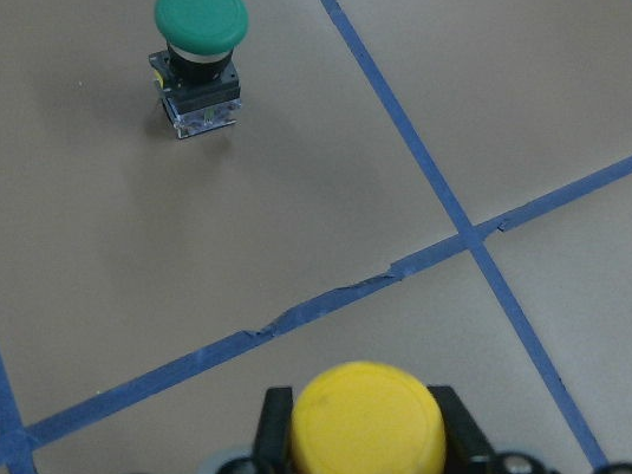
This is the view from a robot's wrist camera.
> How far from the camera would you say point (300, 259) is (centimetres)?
It's about 28.0 centimetres away.
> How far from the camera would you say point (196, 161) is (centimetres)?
It's about 28.5 centimetres away.
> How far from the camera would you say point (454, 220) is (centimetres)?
It's about 30.7 centimetres away.
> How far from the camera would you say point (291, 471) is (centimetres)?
It's about 13.5 centimetres away.
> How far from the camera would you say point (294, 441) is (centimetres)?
It's about 13.3 centimetres away.
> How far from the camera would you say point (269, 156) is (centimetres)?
It's about 29.6 centimetres away.
